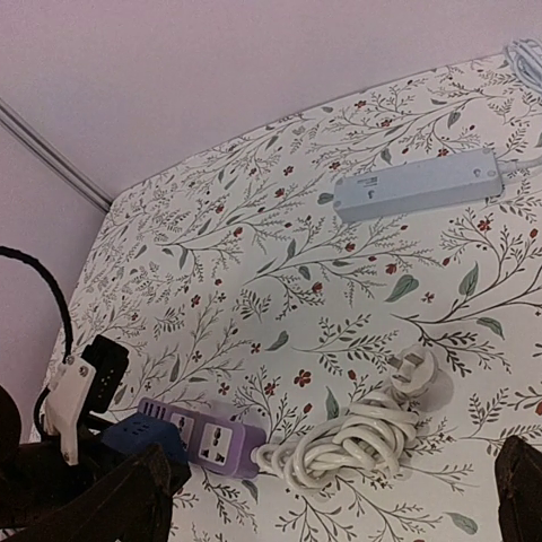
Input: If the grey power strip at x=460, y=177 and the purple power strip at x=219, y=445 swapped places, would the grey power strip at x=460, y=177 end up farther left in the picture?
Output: Yes.
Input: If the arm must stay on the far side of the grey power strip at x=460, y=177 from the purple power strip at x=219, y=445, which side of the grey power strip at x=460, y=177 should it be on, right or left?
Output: Right.
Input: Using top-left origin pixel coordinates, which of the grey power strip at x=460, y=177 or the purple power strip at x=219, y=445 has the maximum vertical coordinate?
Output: The purple power strip.
